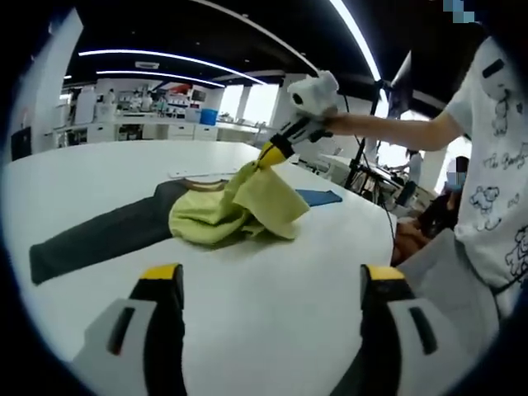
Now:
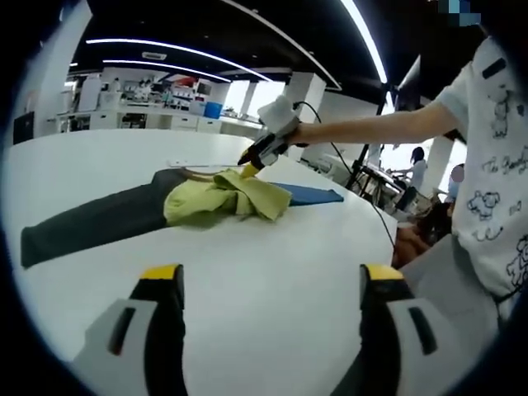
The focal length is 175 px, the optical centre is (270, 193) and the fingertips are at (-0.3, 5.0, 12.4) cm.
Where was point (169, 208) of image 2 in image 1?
[173, 220]
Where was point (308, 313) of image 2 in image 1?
[310, 313]
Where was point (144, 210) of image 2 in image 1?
[149, 223]
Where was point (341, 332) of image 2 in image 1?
[342, 332]
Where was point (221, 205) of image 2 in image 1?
[223, 215]
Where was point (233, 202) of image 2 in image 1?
[235, 211]
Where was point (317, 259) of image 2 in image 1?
[317, 260]
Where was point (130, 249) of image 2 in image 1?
[138, 262]
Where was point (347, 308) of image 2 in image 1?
[348, 307]
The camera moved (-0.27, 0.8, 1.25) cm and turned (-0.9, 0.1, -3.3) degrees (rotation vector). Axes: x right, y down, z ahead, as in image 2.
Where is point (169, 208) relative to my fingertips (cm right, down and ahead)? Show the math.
Match in image 1: (173, 220)
Lens distortion: too large to triangulate
Estimated depth ≈ 27.2 cm
Right of the camera ≈ -18.0 cm
Down from the camera ≈ 2.6 cm
From the fingertips = (right, down, depth) - fingertips = (-18.0, 2.6, 27.2) - (-0.3, 5.0, 12.4) = (-17.7, -2.4, 14.8) cm
Is that point where the fingertips would close? no
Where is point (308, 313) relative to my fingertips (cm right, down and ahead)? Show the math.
Match in image 1: (310, 313)
Lens distortion: too large to triangulate
Estimated depth ≈ 18.3 cm
Right of the camera ≈ 4.8 cm
Down from the camera ≈ 15.4 cm
From the fingertips = (right, down, depth) - fingertips = (4.8, 15.4, 18.3) - (-0.3, 5.0, 12.4) = (5.1, 10.4, 5.9) cm
Is that point where the fingertips would close? no
